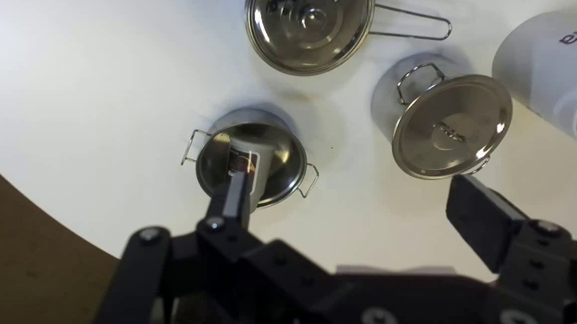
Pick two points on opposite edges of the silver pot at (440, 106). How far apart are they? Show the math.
Real size ≈ 10.9 cm
Edge pixels: (374, 91), (496, 146)
Apparent size = √((496 − 374)² + (146 − 91)²) = 134 px
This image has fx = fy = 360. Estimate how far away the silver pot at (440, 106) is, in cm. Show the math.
Distance = focal length × real size ÷ apparent size = 360 × 10.9 ÷ 134 = 29.3 cm
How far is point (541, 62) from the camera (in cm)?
29.1
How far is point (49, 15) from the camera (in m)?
0.27
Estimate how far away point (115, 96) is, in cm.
31.0
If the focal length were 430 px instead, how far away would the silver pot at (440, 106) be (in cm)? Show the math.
Distance = focal length × real size ÷ apparent size = 430 × 10.9 ÷ 134 = 35.0 cm
